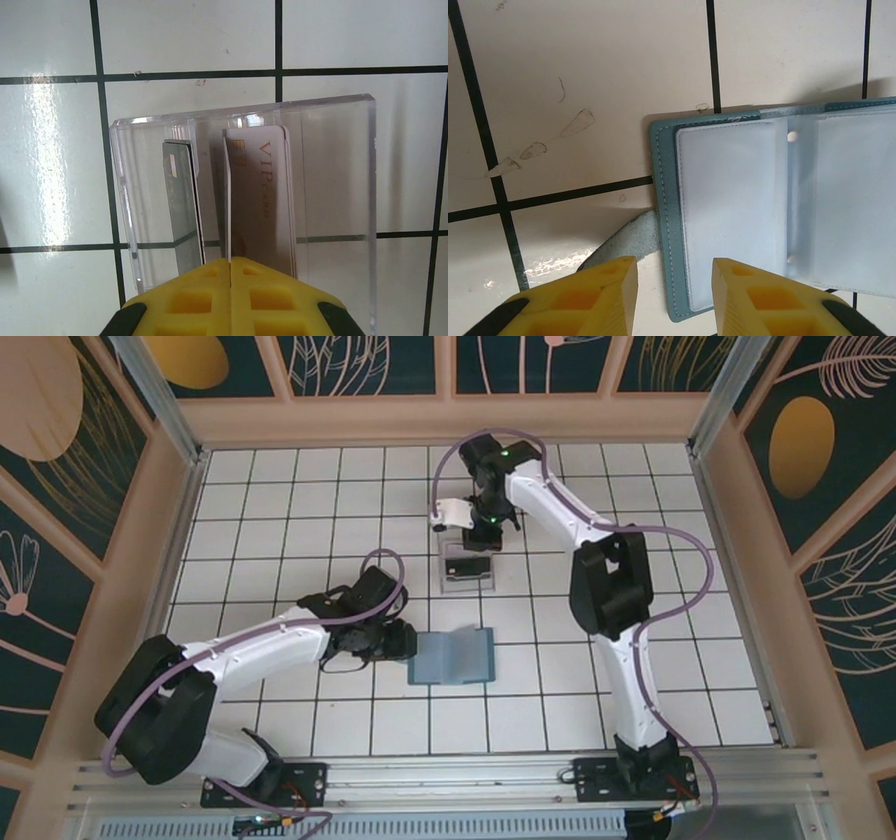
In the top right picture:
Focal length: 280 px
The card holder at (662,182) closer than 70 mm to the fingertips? yes
